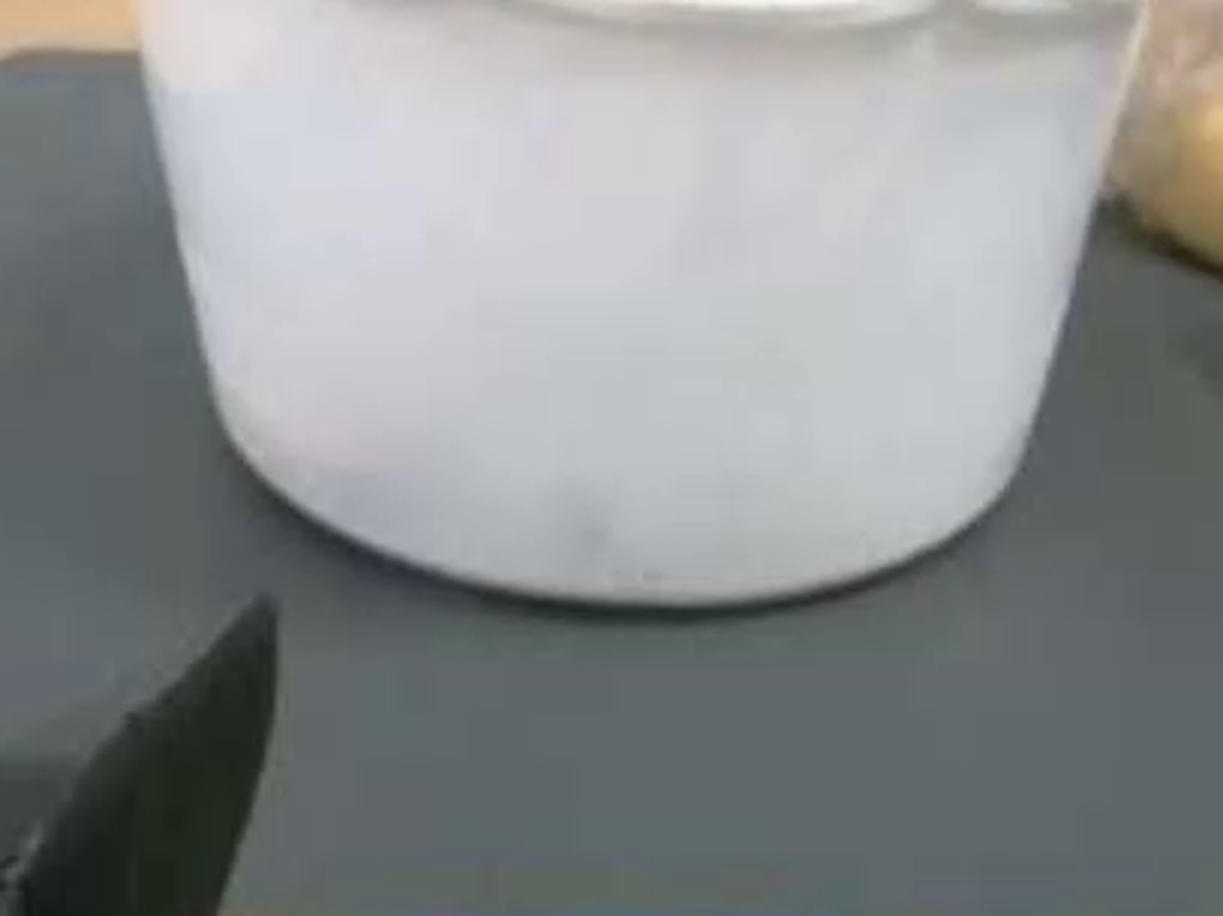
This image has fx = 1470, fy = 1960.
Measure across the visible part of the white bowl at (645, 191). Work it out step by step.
Physical size ≈ 17.4 cm
Opposite edges: (163, 145), (1081, 233)
Size in pixels = √((1081 - 163)² + (233 - 145)²) = 922 px
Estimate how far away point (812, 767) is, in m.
0.252
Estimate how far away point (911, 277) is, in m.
0.262
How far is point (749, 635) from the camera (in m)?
0.280
